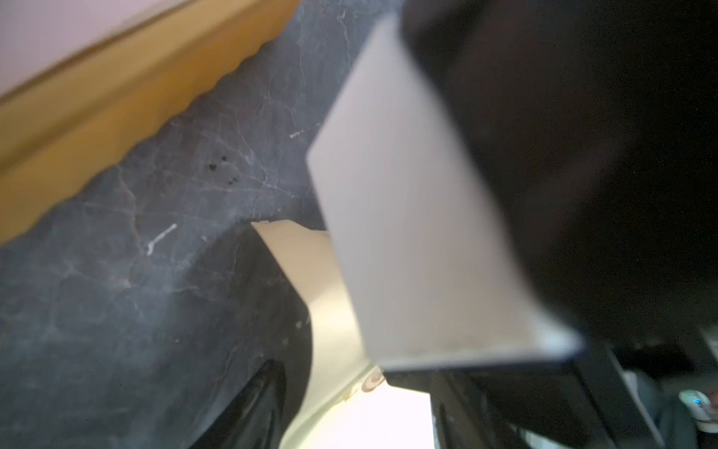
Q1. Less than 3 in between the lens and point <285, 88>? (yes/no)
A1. No

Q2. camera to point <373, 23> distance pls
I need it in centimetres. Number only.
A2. 19.3

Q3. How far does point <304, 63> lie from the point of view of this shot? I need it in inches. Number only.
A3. 5.9

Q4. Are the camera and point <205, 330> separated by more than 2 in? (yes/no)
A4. Yes

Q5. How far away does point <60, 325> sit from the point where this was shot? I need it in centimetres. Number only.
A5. 8.1

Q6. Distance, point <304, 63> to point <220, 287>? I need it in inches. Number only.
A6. 5.0

